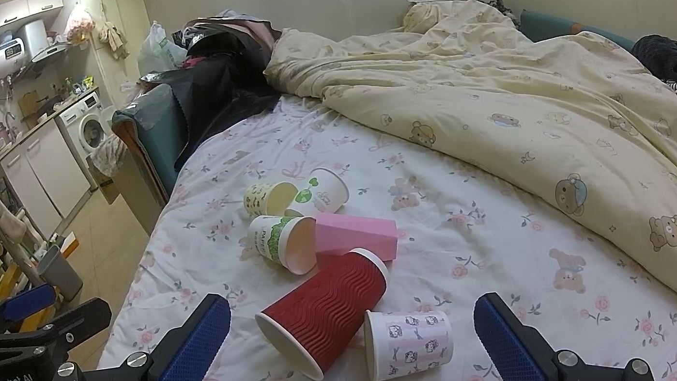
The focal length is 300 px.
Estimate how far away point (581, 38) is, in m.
0.552
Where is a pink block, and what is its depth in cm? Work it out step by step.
Position in the image: (338, 233)
Edge pixels: (315, 241), (397, 241)
Size in pixels = 397 - 315 = 82 px
Physical size: about 9.4 cm
Depth = focal length * physical size / size in pixels = 300 * 9.4 / 82 = 34.4 cm
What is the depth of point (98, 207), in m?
1.694
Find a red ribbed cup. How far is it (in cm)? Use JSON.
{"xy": [311, 325], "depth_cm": 23.8}
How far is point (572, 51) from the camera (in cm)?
56.2
